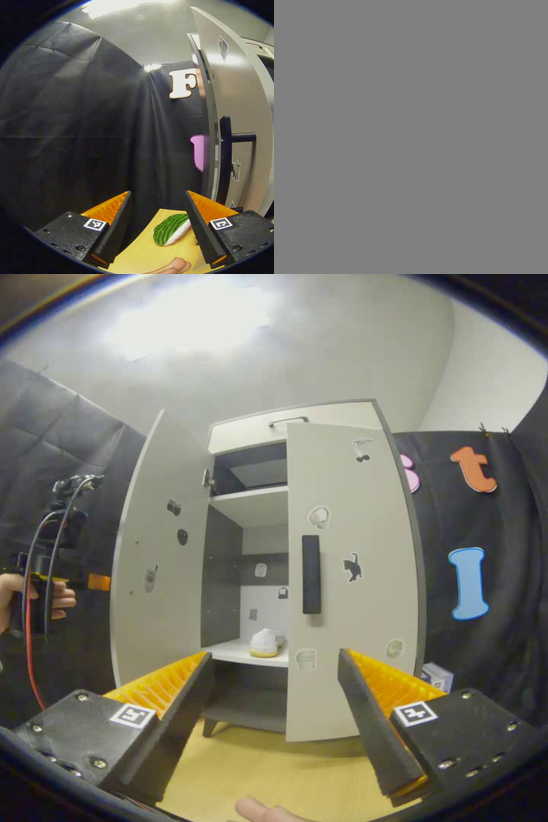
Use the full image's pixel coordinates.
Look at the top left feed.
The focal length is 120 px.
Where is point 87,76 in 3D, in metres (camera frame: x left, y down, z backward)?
(0.244, -0.316, -0.471)

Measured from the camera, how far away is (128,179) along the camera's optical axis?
602 millimetres

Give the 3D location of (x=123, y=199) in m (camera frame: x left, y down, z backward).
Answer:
(0.017, 0.076, -0.114)

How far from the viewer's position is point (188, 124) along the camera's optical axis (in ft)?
2.392

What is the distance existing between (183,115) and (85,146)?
2.013 feet

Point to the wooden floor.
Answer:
[142, 255]

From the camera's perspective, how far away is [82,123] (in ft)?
1.479

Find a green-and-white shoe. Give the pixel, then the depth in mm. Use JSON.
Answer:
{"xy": [171, 229], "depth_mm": 374}

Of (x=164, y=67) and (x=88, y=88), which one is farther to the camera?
(x=164, y=67)

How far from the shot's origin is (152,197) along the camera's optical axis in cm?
71.0

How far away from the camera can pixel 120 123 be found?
0.612 meters

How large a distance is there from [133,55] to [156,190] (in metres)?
1.247

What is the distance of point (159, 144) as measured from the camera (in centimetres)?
77.5

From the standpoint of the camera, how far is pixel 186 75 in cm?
69.7

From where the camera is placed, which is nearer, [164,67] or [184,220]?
[184,220]

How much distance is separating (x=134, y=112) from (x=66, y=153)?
17.80 inches

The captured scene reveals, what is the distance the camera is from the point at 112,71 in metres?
0.591

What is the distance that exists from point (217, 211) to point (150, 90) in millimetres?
866
